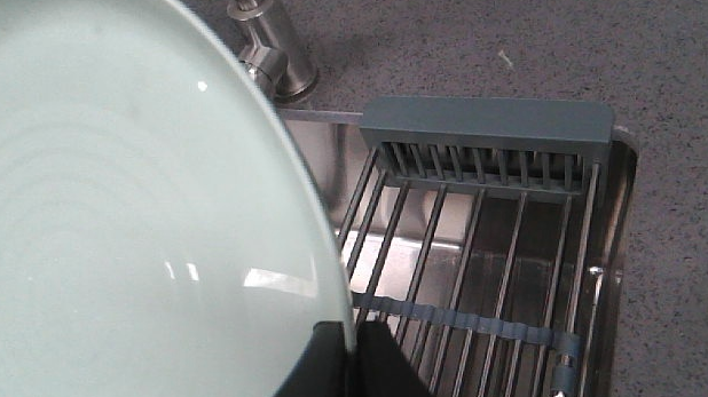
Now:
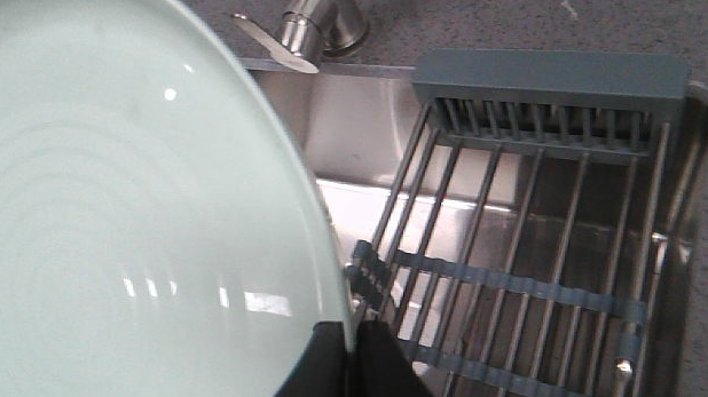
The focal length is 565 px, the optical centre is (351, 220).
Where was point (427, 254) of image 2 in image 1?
[376, 293]
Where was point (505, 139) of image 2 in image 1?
[449, 180]
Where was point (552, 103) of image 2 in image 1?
[492, 147]
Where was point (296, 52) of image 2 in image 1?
hidden
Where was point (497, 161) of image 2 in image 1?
[442, 202]
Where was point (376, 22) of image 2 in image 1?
[325, 70]
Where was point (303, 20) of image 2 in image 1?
[253, 68]
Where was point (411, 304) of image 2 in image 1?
hidden
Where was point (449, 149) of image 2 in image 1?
[397, 190]
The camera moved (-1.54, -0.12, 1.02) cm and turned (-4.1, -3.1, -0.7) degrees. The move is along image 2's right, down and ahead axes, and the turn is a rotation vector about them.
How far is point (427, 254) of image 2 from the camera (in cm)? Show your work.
Same point in image 1: (376, 293)
Lens distortion: small
With the camera's turn undone = (376, 293) rotated by (4.1, 3.1, 0.7) degrees = (406, 253)
Parallax in x = 406 - 427 = -21 px
Pixels from centre = 406 - 351 = 55 px
Depth = (focal length · move right - pixels from centre · move ahead) / parallax = (565 · (-1.54) - 55 · 1.02) / (-21) = (-870.1 - 56.1) / (-21) = -926.2 / (-21) = 44.1 cm
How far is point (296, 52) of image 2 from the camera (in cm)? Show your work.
Same point in image 1: hidden, so can't triangulate
Depth by eye ≈ 44.8 cm
